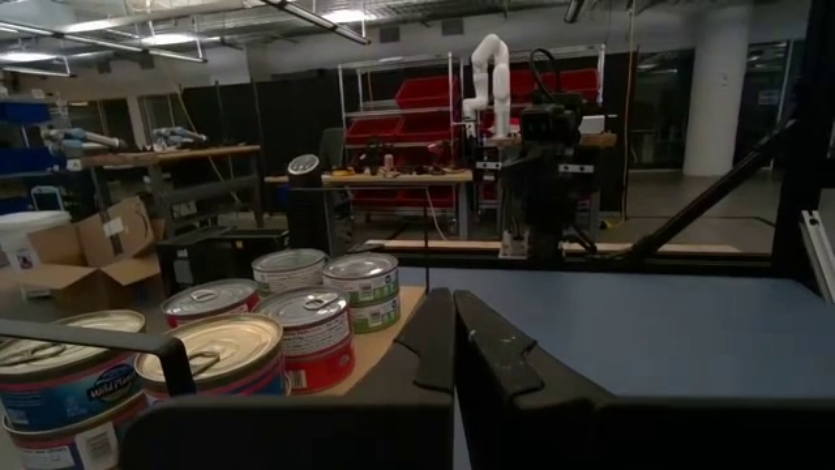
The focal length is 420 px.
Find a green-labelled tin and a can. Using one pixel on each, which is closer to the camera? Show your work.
Green-labelled tin: at (360, 273), depth ~ 44.7 cm
Can: at (65, 380), depth ~ 25.4 cm
Depths: 25.4 < 44.7
Closer to the camera: can
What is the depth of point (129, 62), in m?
4.629
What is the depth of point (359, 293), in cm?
43.9
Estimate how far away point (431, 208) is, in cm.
377.9
